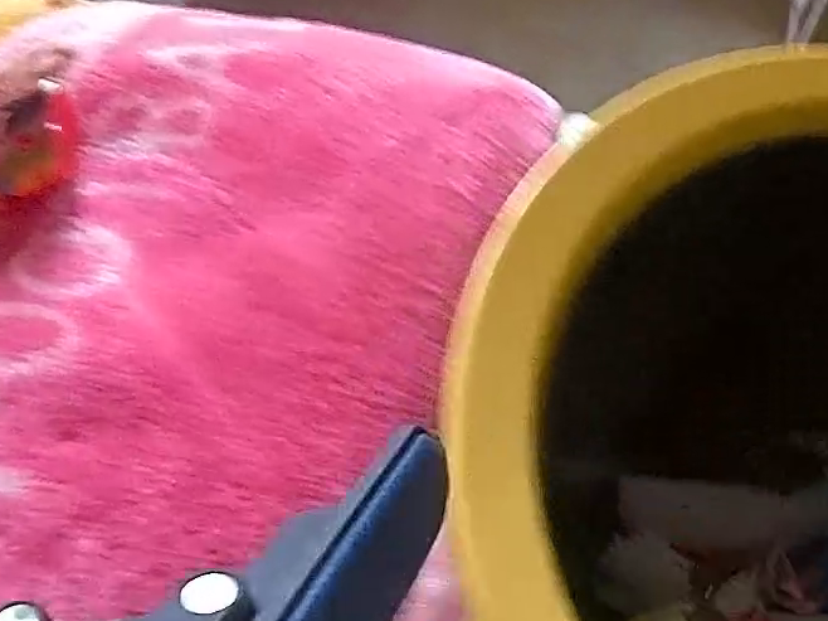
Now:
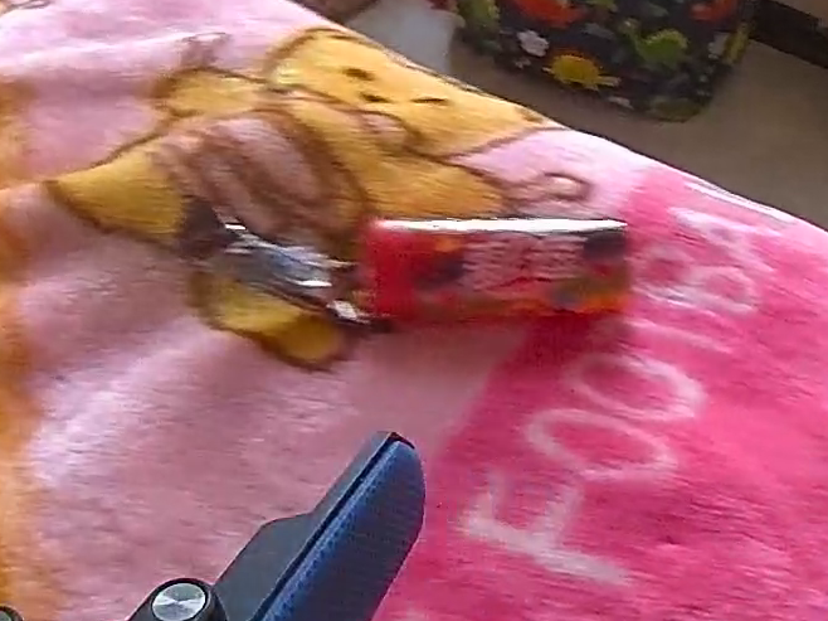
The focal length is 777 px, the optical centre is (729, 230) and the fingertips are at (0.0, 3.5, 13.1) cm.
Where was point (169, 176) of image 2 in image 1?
out of view
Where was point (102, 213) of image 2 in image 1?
out of view
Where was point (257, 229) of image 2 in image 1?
out of view
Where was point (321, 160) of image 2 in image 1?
out of view
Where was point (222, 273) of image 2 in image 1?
out of view
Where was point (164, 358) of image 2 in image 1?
out of view
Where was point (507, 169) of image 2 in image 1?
[0, 62]
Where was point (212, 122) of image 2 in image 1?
out of view
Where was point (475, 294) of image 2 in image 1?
out of view
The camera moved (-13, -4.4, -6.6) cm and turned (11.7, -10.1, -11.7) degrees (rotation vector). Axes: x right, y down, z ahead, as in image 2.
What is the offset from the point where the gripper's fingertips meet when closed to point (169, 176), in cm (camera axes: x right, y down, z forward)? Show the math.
Match in image 1: out of view, so can't triangulate
Depth by eye ≈ 23.1 cm
Right of the camera ≈ -20.6 cm
Down from the camera ≈ -2.0 cm
From the fingertips = (right, down, depth) − fingertips = (-20.6, -2.0, 23.1) − (0.0, 3.5, 13.1) = (-20.6, -5.5, 10.0) cm
Between the fingers? no
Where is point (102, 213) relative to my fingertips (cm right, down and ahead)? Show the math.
Match in image 1: out of view, so can't triangulate
Depth by eye ≈ 21.4 cm
Right of the camera ≈ -22.8 cm
Down from the camera ≈ -0.6 cm
From the fingertips = (right, down, depth) − fingertips = (-22.8, -0.6, 21.4) − (0.0, 3.5, 13.1) = (-22.8, -4.1, 8.3) cm
Between the fingers? no
